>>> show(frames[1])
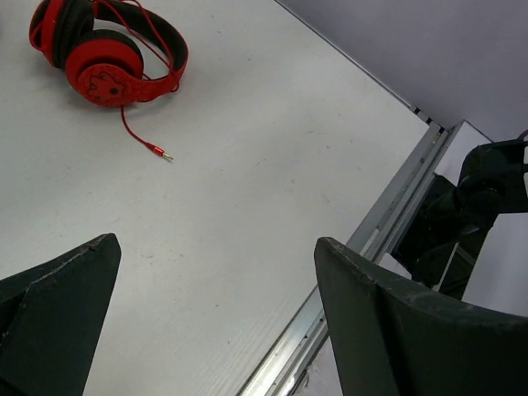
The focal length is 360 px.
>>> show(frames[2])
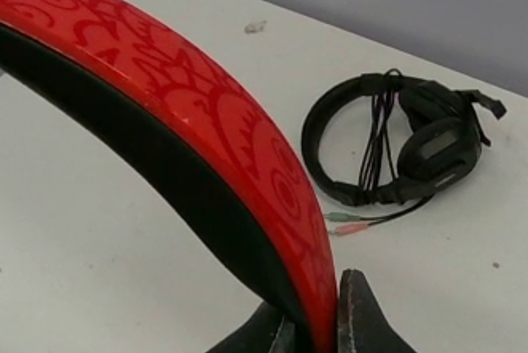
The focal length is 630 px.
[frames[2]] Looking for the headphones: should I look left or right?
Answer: right
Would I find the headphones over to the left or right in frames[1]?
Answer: left
